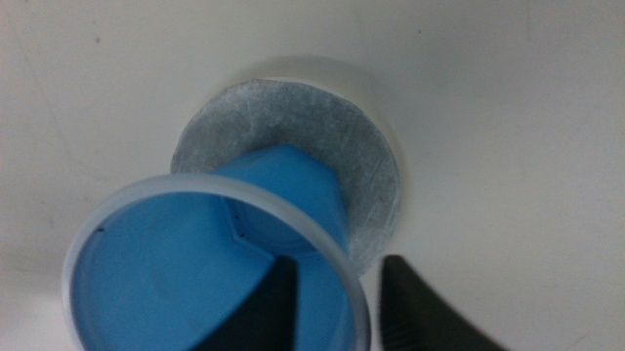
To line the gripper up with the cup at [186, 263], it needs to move 5.2 cm to the left.
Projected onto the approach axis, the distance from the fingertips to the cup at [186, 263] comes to 4.1 cm.
